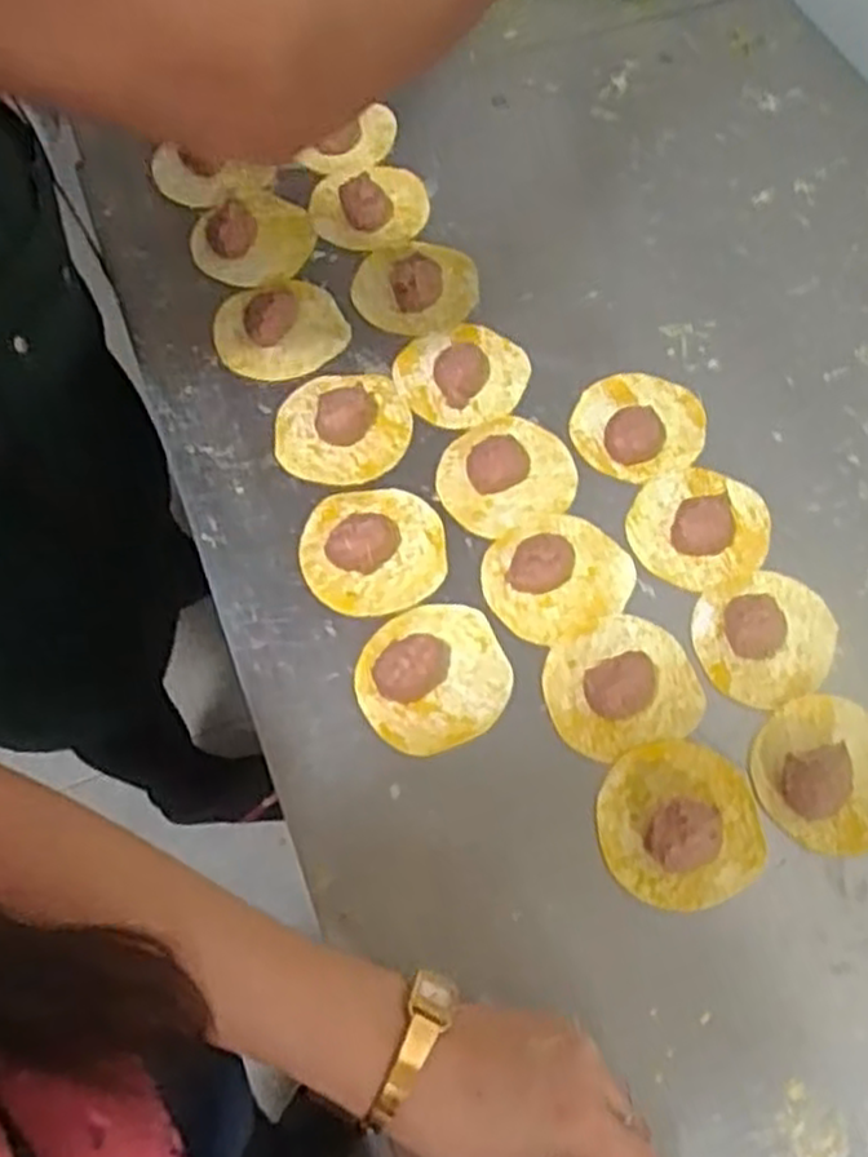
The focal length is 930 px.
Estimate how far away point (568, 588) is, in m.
0.512
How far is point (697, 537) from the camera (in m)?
0.545
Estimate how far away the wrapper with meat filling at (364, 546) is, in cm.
53.2
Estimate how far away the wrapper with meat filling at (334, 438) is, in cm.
57.4
